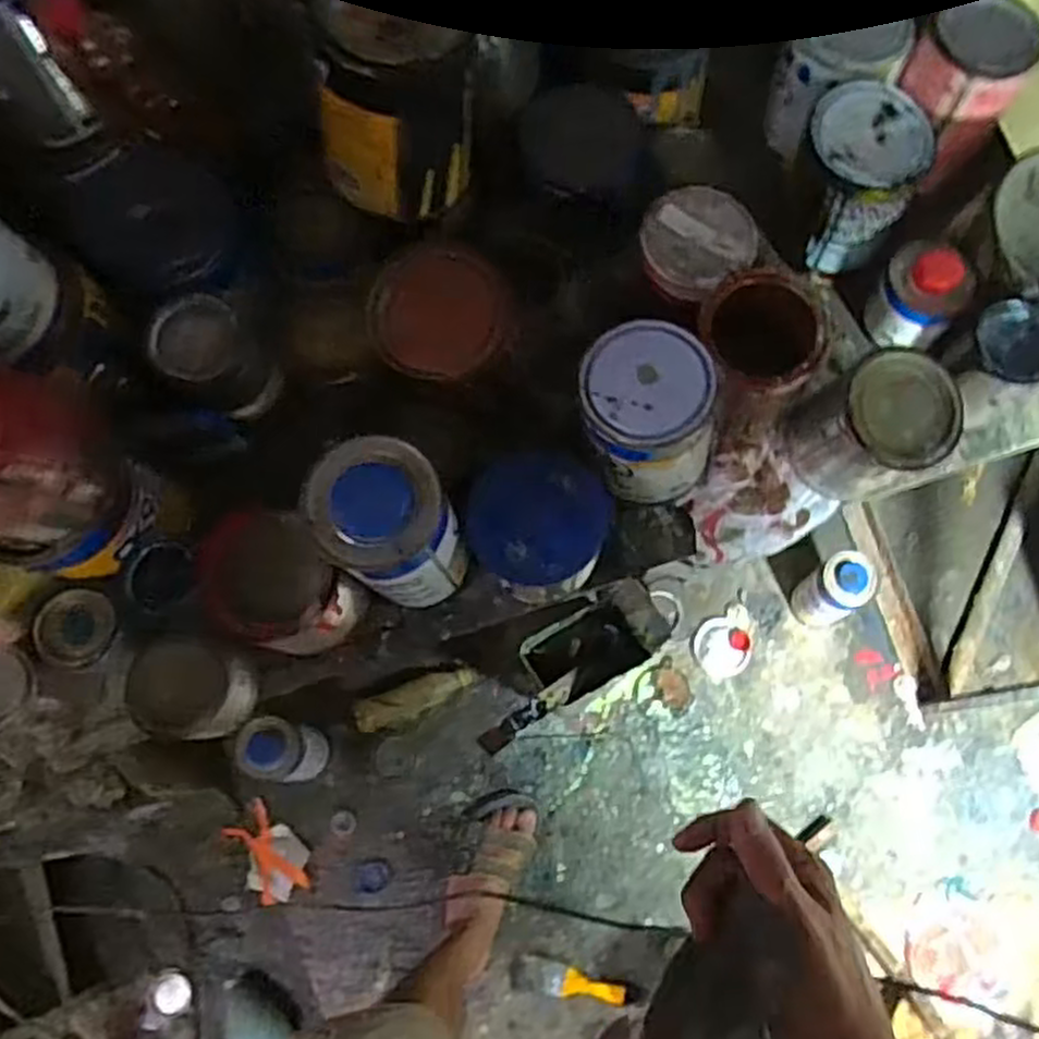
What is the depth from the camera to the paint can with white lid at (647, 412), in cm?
66.5
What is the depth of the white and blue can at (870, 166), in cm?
73.5
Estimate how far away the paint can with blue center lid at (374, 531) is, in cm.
57.2
